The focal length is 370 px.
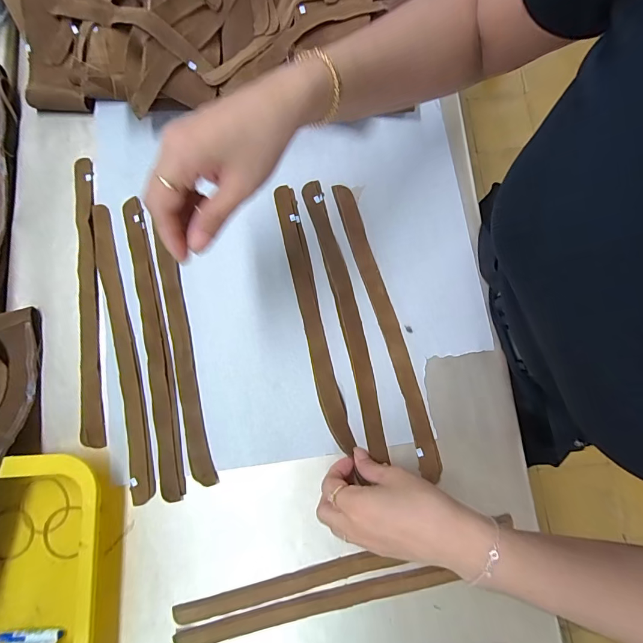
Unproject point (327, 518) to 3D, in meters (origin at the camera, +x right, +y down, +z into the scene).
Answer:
(0.006, 0.172, 0.321)

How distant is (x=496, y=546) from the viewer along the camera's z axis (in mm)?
259

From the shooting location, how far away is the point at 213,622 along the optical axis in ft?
1.132

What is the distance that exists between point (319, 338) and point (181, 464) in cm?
18.8

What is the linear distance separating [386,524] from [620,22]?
329mm

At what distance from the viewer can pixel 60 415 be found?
1.262 feet

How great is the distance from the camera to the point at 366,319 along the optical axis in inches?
15.54

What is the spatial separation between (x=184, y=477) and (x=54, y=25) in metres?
0.549

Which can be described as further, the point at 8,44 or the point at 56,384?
the point at 8,44

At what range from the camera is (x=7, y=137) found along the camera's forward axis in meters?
0.421

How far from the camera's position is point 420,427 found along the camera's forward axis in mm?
367

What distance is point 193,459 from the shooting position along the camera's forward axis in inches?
14.63

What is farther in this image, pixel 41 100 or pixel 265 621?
pixel 41 100

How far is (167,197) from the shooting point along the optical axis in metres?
0.238

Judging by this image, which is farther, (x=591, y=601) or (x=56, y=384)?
(x=56, y=384)

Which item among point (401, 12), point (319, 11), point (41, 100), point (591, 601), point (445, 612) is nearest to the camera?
point (591, 601)

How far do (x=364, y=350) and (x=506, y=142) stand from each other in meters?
1.137

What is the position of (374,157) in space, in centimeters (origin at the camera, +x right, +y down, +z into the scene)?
(6.1, -18.7, 42.2)

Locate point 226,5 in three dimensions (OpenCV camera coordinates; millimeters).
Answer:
(-104, -346, 408)

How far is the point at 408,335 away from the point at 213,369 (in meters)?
0.206

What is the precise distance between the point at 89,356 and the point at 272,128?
0.306 metres

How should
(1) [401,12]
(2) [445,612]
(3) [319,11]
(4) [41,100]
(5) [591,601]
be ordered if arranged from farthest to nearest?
(4) [41,100] → (3) [319,11] → (2) [445,612] → (1) [401,12] → (5) [591,601]

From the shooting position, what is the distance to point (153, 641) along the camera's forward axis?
1.124ft
